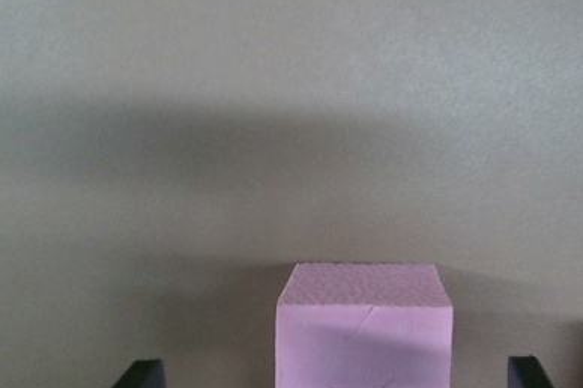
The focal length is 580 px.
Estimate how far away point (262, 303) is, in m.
0.250
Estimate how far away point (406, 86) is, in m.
0.243
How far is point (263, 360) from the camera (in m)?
0.251
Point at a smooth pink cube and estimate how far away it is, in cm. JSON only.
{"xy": [362, 370], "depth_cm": 19.4}
